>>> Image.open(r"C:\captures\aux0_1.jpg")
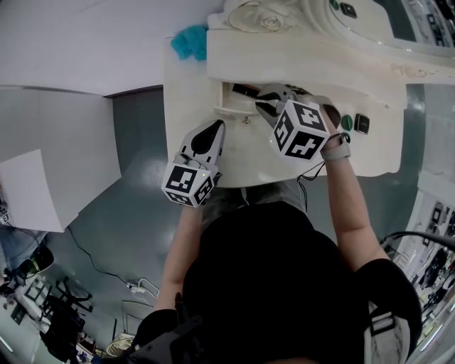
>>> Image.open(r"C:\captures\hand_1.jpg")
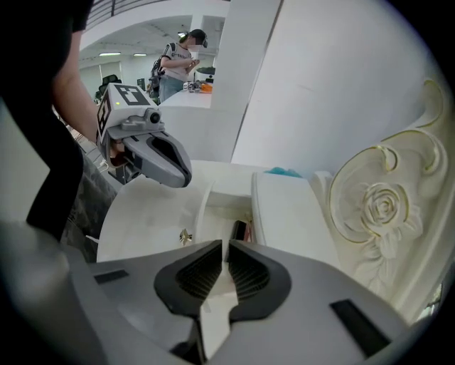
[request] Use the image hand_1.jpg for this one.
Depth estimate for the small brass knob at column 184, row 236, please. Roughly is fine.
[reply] The small brass knob at column 184, row 236 sits about 0.14 meters away.
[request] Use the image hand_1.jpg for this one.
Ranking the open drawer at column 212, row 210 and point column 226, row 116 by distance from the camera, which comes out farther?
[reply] Point column 226, row 116.
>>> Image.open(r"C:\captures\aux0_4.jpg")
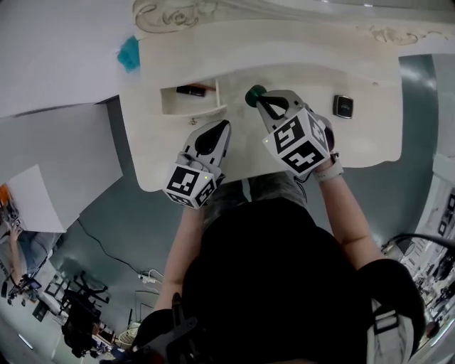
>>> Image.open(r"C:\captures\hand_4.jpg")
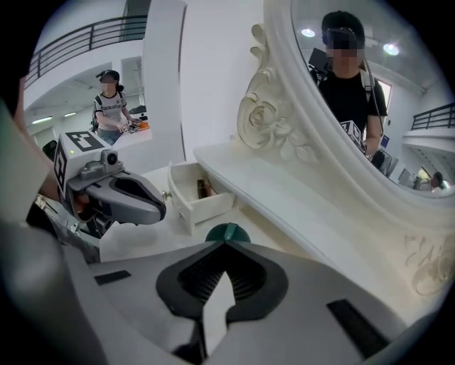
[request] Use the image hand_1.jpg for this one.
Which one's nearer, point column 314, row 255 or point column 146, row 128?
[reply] Point column 314, row 255 is nearer.
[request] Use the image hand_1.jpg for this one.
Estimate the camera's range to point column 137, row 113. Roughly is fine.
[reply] Depth: 0.12 meters.
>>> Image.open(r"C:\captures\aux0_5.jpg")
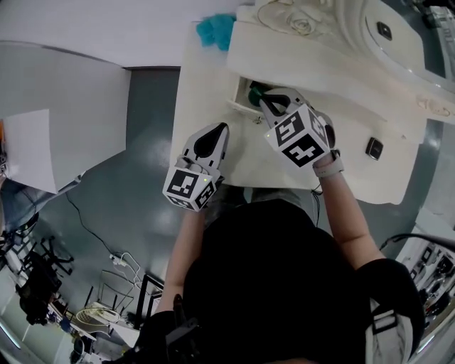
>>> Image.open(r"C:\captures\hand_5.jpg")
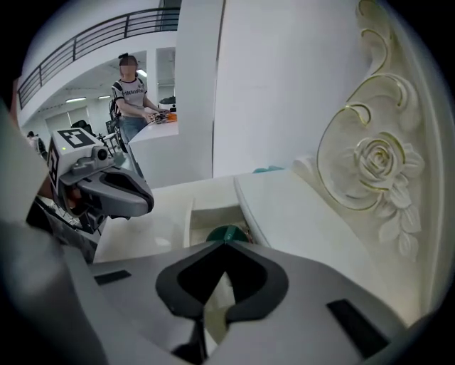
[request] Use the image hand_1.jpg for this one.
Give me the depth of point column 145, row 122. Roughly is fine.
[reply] 0.13 meters from the camera.
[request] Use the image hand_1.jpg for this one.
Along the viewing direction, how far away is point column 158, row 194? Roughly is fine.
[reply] I'd estimate 0.22 meters.
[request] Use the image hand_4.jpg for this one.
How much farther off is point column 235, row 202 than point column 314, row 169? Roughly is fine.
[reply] It's 0.07 meters farther away.
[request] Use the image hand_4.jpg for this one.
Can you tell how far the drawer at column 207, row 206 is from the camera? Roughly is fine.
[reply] Around 0.19 meters.
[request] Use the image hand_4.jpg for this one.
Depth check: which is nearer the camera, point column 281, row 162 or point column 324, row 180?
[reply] I'd say point column 324, row 180.
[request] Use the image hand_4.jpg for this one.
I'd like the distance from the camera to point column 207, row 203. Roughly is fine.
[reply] Roughly 0.19 meters from the viewpoint.
